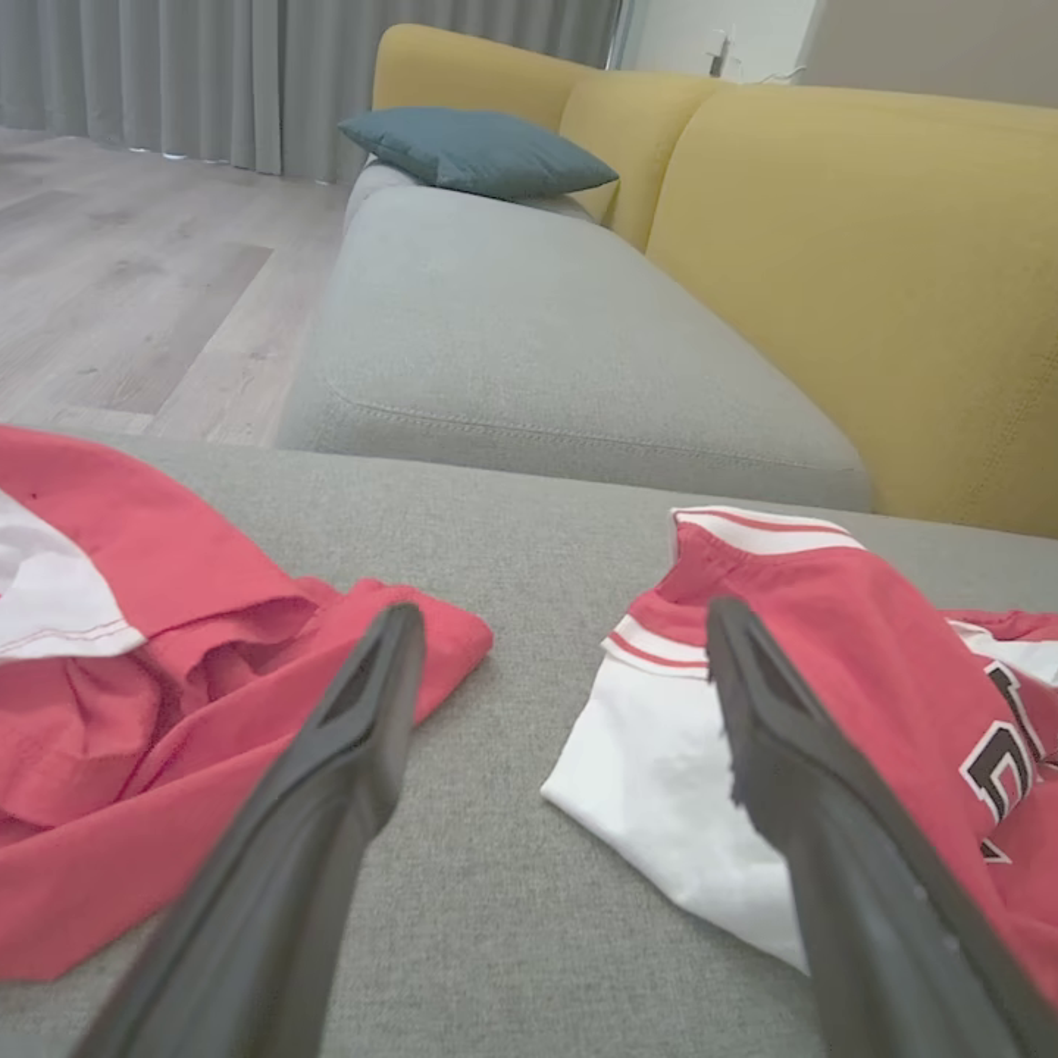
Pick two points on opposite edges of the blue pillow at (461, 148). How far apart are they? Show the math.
Actual size ≈ 65.1 cm
Opposite edges: (339, 125), (615, 177)
Apparent size = √((615 - 339)² + (177 - 125)²) = 281 px
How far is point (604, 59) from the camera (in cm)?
321.8
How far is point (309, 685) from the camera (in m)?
0.219
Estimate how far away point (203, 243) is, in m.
2.043
